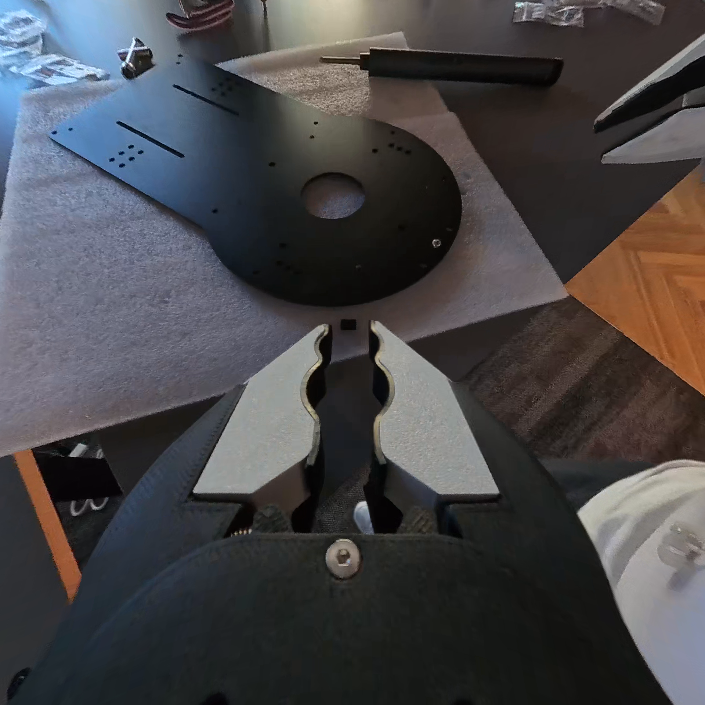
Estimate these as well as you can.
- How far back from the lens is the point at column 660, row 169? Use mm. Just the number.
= 211
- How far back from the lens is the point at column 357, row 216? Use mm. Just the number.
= 179
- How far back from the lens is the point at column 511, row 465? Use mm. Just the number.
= 69
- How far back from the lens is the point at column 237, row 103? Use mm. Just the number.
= 222
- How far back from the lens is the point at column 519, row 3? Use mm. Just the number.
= 294
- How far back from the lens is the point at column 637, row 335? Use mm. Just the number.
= 1314
